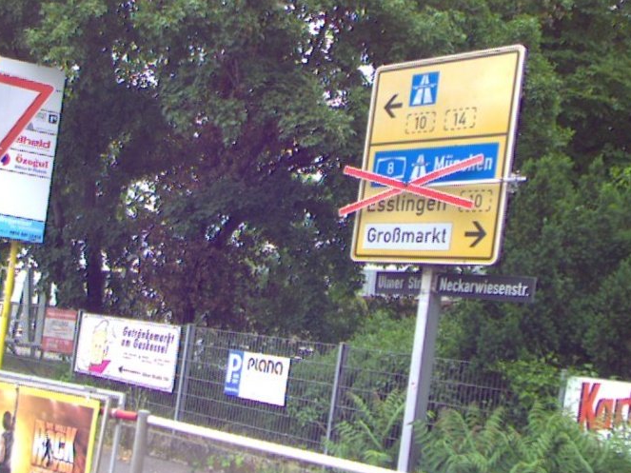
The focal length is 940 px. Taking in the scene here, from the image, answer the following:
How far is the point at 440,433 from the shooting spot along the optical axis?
904 cm

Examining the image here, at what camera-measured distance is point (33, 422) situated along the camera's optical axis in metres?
6.15

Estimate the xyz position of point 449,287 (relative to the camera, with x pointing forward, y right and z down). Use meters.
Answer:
(8.28, 1.13, 0.44)

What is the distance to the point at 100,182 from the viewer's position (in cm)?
1507

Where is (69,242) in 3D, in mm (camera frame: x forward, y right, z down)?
(15725, -4195, 84)

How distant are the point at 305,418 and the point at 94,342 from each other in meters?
4.21

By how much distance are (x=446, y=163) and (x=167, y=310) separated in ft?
28.6

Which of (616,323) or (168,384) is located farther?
(168,384)

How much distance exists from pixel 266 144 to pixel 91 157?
325cm

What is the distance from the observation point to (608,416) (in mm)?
7556

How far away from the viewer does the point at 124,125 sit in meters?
14.7

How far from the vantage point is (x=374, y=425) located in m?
9.10

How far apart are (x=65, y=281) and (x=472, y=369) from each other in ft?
32.0

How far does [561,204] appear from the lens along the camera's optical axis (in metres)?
9.35

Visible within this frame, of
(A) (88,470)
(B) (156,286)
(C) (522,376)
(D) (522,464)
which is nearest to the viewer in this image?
(A) (88,470)

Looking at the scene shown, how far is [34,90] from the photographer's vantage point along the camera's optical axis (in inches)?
303

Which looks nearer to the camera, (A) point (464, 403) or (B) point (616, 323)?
(B) point (616, 323)

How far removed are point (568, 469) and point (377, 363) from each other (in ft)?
8.28

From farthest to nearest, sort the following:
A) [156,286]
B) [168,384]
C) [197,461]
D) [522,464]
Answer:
[156,286] → [168,384] → [197,461] → [522,464]

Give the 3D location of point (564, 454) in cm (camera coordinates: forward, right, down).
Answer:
(792, 204, 174)

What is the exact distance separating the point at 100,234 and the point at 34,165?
182 centimetres

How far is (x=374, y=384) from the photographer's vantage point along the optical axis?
9.48 metres

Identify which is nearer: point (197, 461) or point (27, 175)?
point (197, 461)
